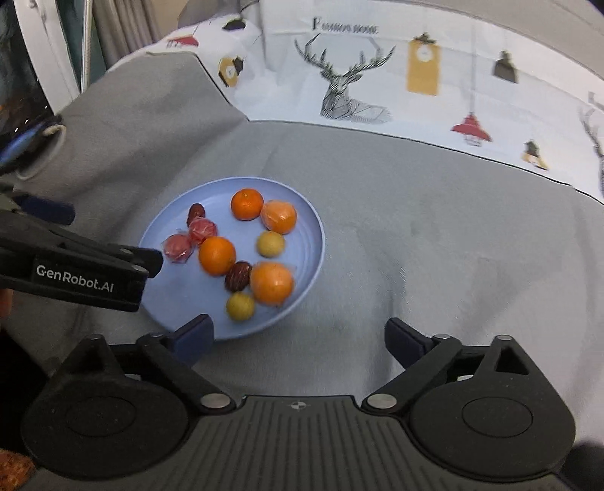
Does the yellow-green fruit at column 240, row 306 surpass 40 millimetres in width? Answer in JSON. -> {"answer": false}
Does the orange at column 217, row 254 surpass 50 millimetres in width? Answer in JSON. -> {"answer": false}
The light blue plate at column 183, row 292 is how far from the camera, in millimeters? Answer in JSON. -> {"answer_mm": 263}
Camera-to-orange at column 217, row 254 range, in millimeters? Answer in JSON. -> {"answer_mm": 255}
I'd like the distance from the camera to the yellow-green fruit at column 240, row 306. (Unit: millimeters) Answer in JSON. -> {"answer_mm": 235}
